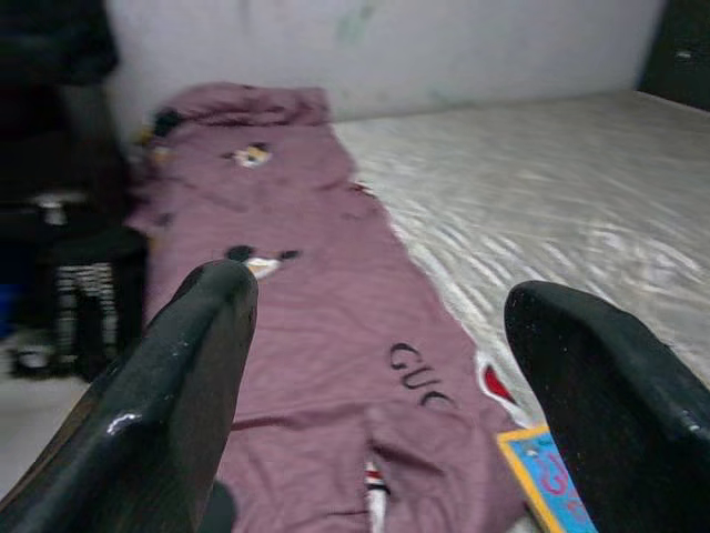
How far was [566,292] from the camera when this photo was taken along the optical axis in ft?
0.281

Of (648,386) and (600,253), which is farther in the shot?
(600,253)

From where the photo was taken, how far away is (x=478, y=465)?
414 millimetres

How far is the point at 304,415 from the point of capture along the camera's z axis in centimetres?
49.8

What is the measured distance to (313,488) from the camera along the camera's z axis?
0.432 m

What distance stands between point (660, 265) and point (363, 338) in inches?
21.20

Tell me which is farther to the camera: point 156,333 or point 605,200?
point 605,200

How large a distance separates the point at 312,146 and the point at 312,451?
82.7 centimetres

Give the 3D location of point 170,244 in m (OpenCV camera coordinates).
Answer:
(-0.337, -0.035, 0.806)

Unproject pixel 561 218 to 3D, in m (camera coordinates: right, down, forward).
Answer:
(0.397, -0.091, 0.893)

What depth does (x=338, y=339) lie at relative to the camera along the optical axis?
0.603 m

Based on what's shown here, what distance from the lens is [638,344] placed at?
0.067m

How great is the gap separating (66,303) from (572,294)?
1.081m

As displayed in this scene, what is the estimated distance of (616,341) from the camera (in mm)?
68

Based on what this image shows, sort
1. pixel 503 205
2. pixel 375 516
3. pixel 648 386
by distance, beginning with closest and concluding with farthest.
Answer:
pixel 648 386
pixel 375 516
pixel 503 205

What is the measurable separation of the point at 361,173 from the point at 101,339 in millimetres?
675

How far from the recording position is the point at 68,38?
2.706 feet

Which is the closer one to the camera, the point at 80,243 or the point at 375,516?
the point at 375,516

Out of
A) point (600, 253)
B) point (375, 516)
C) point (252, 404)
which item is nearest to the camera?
point (375, 516)

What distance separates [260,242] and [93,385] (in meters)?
0.755

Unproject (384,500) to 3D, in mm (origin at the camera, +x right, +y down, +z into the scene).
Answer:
(21, 201, 385)

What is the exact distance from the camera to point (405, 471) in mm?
407
